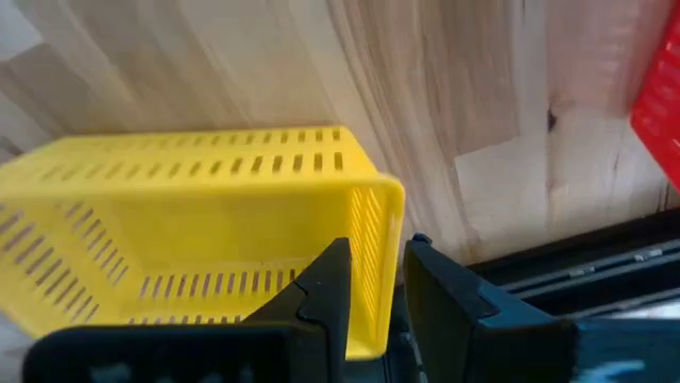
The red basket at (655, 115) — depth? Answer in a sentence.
Along the camera's viewing axis, the red basket at (655, 115) is 5.8 inches out.
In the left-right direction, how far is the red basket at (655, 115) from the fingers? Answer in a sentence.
The left-right offset of the red basket at (655, 115) with respect to the end effector is 4.8 inches to the right.
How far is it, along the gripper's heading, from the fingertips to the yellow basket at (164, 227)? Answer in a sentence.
The approach depth from the fingertips to the yellow basket at (164, 227) is about 2.6 inches.
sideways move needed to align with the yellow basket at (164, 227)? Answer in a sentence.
To line the gripper up with the yellow basket at (164, 227), it needs to move 4.2 inches to the left.
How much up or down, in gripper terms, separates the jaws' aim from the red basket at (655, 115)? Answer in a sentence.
In the tool frame, the up-or-down offset from the tool line to the red basket at (655, 115) is 1.4 inches up.
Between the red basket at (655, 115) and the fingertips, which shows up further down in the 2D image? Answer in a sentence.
The fingertips are further down in the 2D image.
